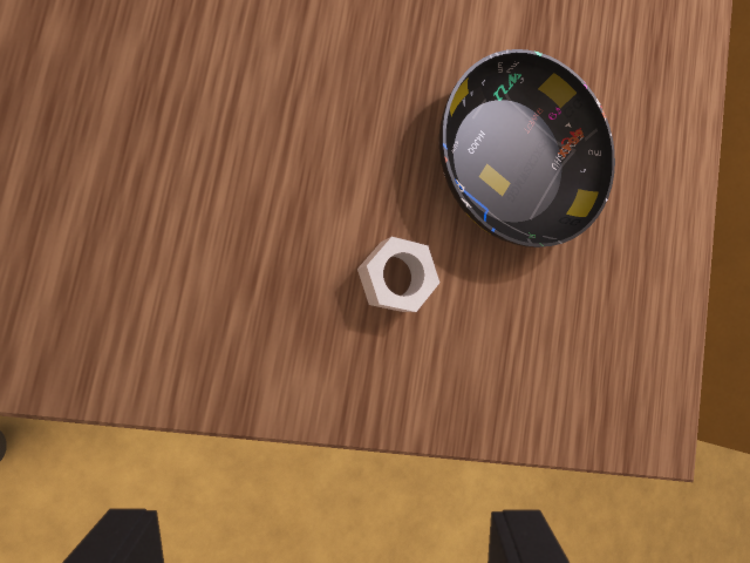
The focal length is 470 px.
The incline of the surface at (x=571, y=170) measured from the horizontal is 39 degrees.
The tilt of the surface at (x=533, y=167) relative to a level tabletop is 0 degrees.
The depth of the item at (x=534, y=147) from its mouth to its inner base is 2.2 cm.
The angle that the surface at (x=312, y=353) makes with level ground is 0 degrees.
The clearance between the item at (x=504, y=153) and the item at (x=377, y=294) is 2.5 cm.
